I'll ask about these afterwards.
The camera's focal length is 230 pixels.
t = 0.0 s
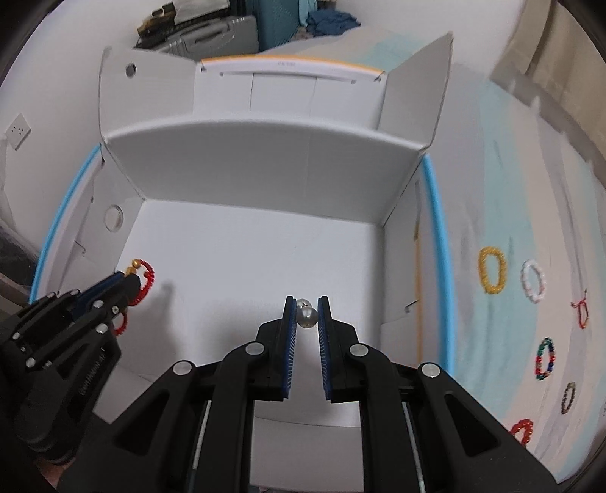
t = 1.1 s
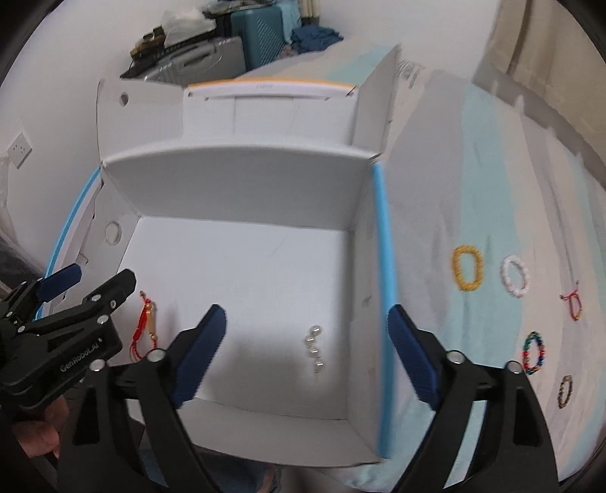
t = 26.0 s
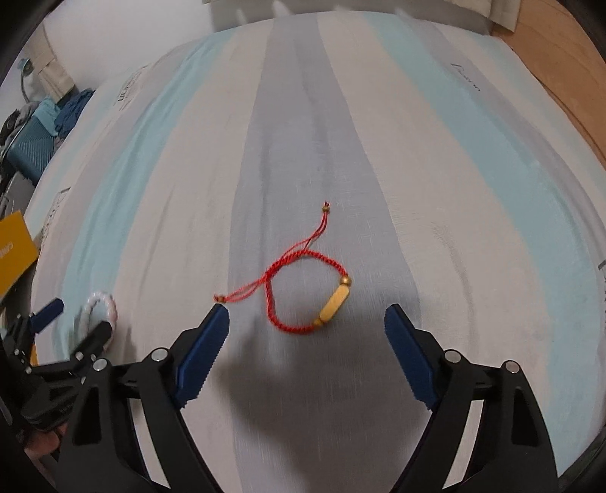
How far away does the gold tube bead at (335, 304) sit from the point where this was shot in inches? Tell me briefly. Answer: Estimated at 6.2 inches.
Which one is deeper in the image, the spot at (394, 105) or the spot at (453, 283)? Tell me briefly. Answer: The spot at (394, 105) is the farther one.
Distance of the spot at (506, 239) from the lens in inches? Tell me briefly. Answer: I'd estimate 6.8 inches.
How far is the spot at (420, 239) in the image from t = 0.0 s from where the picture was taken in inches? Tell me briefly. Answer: The depth is 6.1 inches.
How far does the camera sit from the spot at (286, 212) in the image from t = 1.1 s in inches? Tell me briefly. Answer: 10.7 inches or so.
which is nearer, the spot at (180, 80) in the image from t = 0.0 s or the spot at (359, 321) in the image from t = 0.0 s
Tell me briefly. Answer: Going with the spot at (359, 321) in the image from t = 0.0 s.
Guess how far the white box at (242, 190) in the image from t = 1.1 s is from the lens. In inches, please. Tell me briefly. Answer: Looks like 9.6 inches.
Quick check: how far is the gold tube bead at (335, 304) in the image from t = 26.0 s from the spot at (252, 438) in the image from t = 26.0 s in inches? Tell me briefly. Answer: Around 4.8 inches, point to point.
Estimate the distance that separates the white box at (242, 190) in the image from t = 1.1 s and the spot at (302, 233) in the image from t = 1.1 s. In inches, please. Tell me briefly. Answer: I get 3.6 inches.
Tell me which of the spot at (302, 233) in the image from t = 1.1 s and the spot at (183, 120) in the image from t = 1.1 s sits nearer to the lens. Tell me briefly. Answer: The spot at (302, 233) in the image from t = 1.1 s is closer.
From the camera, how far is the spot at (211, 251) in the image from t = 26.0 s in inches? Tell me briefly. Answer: It's about 7.6 inches away.
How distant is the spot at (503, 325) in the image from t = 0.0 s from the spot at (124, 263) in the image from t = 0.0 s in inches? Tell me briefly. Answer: Somewhere around 19.5 inches.
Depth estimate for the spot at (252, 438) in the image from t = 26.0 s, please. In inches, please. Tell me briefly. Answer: Somewhere near 4.9 inches.
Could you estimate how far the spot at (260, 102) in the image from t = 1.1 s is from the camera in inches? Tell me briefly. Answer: I'd estimate 14.2 inches.
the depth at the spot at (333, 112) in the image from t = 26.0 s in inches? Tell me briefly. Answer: About 10.8 inches from the camera.
